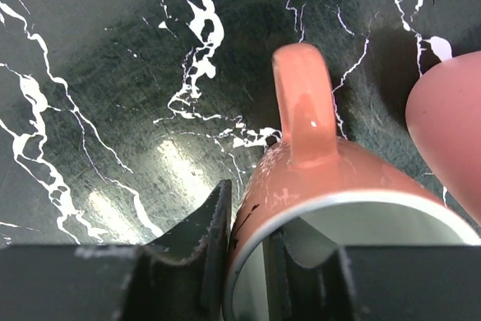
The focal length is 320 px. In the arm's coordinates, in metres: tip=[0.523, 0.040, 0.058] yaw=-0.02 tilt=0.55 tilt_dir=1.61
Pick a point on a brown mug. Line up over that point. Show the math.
Brown mug: at (316, 177)
Going straight down, the gripper lands at: (245, 192)
Offset right in the image ≈ 0.024 m
Offset up in the image ≈ 0.027 m
Image right, in the arm's axes = (cos(yaw), sin(yaw)) = (cos(-0.02), sin(-0.02)) = (1.000, -0.020)
Image up, in the arm's axes = (-sin(yaw), cos(yaw)) = (0.020, 1.000)
Move = offset right × image right + offset up × image up = 0.024 × (1.000, -0.020) + 0.027 × (0.020, 1.000) = (0.025, 0.027) m
New position = tip + move = (0.523, 0.040) + (0.025, 0.027) = (0.548, 0.067) m
Distance to move = √(0.025² + 0.027²) = 0.037 m
Lined up before the move (within 0.02 m)? 0.037 ≥ 0.02, so no
